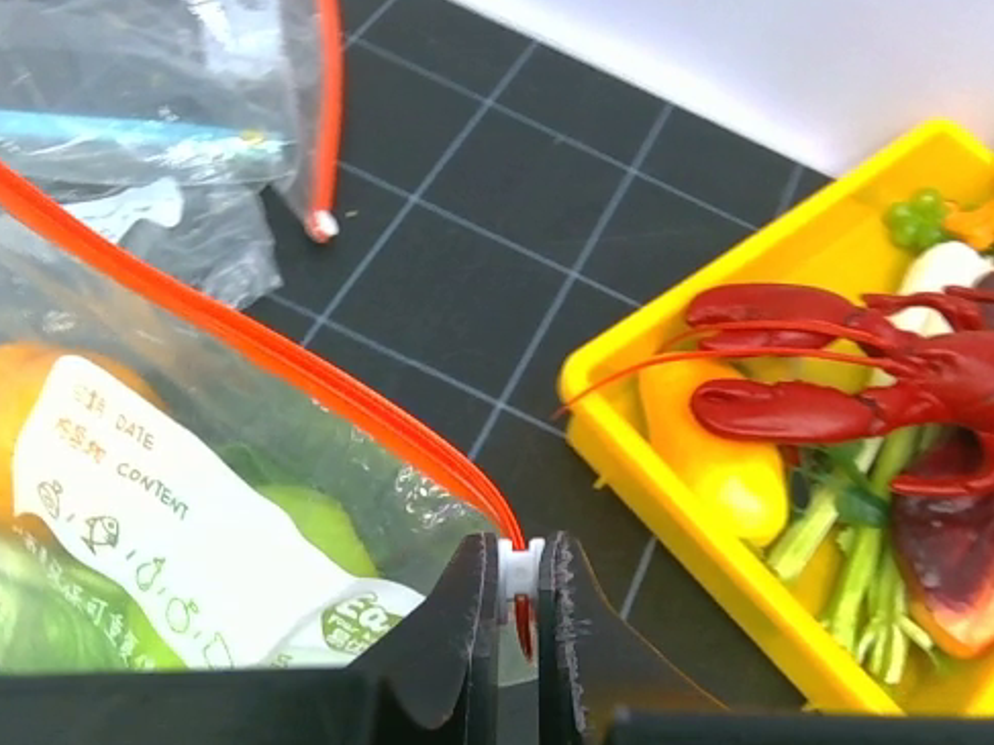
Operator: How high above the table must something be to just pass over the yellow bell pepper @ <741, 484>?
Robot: It reaches 2.4 in.
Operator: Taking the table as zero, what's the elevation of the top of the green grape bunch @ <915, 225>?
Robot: It reaches 1.4 in.
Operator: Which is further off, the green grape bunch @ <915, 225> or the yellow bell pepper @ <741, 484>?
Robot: Probably the green grape bunch.
